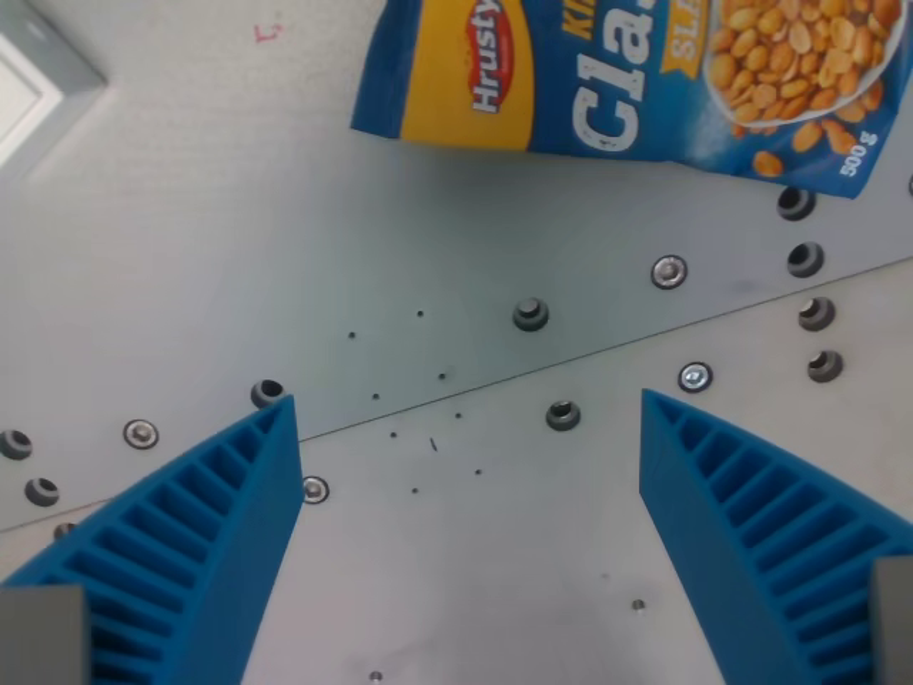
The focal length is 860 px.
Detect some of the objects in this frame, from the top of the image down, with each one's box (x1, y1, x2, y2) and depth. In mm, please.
blue peanut bag: [352, 0, 912, 197], 368 mm
white box: [0, 0, 104, 180], 338 mm

